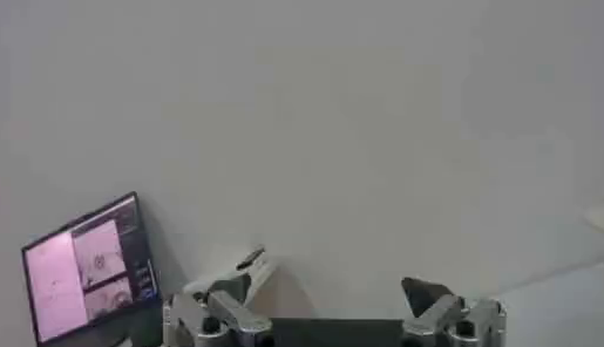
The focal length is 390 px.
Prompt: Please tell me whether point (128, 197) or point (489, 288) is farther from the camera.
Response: point (128, 197)

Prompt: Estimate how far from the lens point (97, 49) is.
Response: 819 mm

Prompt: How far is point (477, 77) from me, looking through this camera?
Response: 635 mm

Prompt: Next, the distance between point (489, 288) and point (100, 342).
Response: 691 mm

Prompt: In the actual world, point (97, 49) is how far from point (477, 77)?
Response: 746 mm

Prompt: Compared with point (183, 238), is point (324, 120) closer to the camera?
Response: yes

